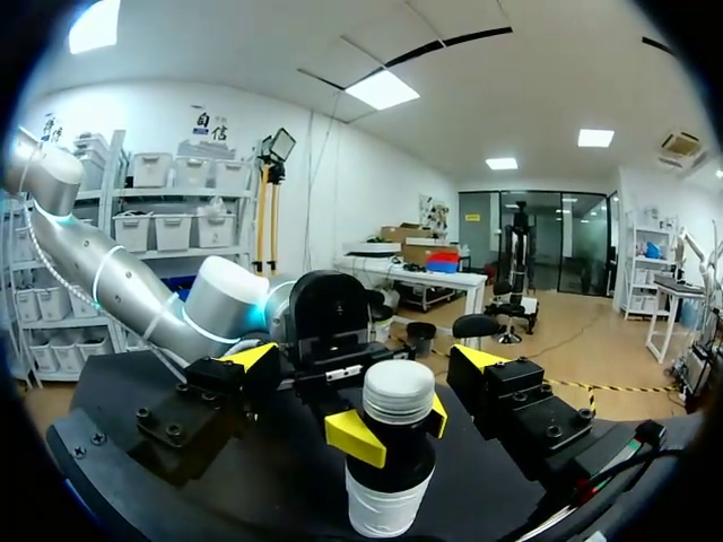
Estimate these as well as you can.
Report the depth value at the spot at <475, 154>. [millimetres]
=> roughly 3322 millimetres
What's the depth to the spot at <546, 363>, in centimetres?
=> roughly 154.1 centimetres
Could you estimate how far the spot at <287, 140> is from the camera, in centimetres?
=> roughly 149.1 centimetres
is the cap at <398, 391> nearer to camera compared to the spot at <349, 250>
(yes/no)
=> yes
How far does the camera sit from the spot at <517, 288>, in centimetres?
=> roughly 243.8 centimetres
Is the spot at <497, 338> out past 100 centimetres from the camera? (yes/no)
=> yes
